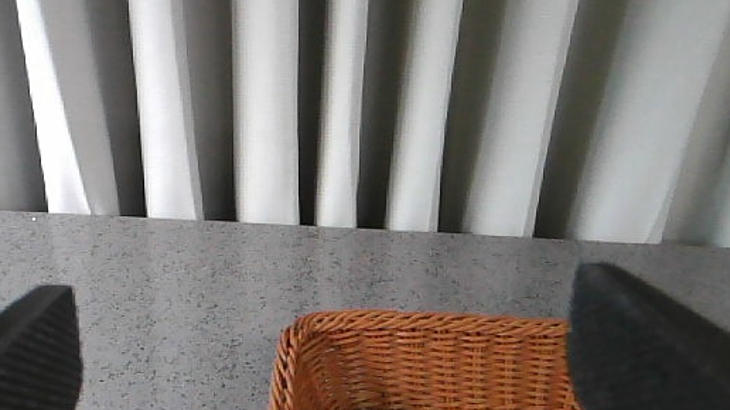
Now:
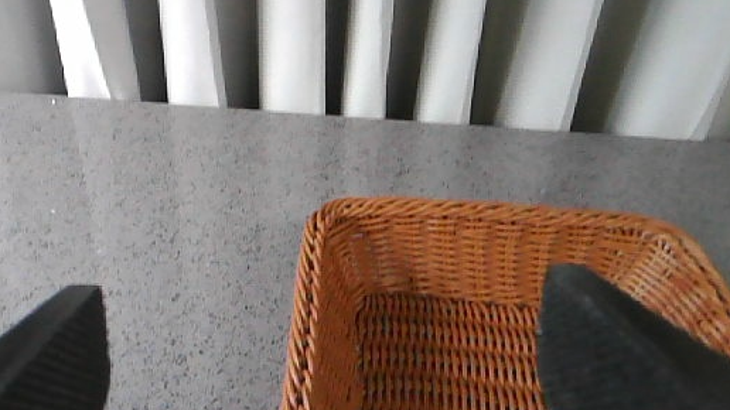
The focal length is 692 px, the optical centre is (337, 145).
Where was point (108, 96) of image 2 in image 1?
[87, 212]
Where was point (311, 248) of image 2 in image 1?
[284, 365]
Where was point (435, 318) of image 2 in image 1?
out of view
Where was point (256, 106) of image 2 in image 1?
[233, 218]
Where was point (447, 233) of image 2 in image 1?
[416, 346]
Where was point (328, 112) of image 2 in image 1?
[302, 222]
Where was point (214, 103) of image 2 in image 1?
[191, 216]
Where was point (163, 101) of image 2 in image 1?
[141, 215]
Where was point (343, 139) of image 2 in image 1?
[316, 249]
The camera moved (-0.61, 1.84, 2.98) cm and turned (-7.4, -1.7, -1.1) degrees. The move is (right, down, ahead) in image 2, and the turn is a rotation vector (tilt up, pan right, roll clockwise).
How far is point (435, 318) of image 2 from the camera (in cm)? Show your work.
Same point in image 1: out of view, so can't triangulate
Estimated depth ≈ 44.4 cm
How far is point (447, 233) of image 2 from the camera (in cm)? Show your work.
Same point in image 1: (416, 346)
Lens distortion: small
Without the rotation = (416, 346) rotated by (7.4, 1.7, 1.1) degrees = (431, 254)
Shift in y = 254 − 233 = 21 px
Pixels from centre = 254 − 145 = 109 px
Depth = (focal length × move down − pixels from centre × move ahead) ÷ shift = (692 × 1.84 − 109 × 2.98) ÷ 21 = (1273.28 − 324.82) ÷ 21 = 948.46 ÷ 21 = 45.2 cm
